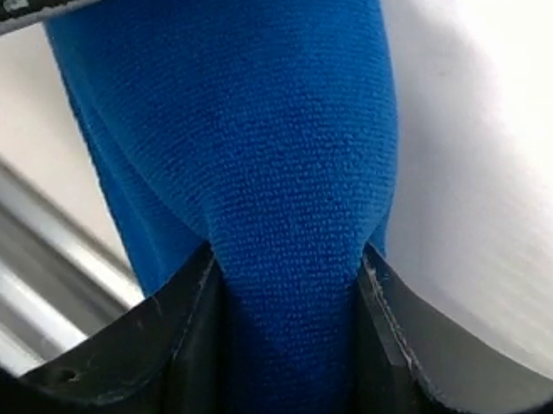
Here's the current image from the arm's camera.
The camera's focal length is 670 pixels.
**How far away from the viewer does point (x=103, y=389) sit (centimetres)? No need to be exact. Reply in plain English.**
Roughly 7 centimetres from the viewpoint.

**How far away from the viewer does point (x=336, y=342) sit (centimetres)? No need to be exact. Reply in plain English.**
Roughly 11 centimetres from the viewpoint.

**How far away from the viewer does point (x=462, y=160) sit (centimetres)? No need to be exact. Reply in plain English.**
Roughly 17 centimetres from the viewpoint.

